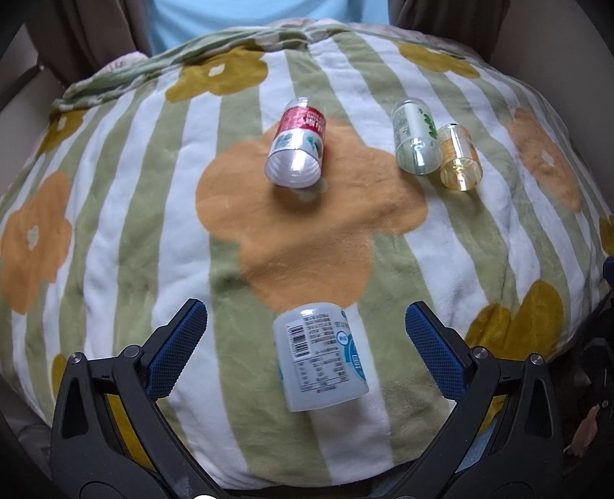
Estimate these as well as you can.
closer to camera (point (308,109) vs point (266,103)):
point (308,109)
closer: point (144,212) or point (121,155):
point (144,212)
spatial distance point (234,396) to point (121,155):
395 mm
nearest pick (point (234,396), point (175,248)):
point (234,396)
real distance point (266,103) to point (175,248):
263 mm
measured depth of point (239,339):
193 mm
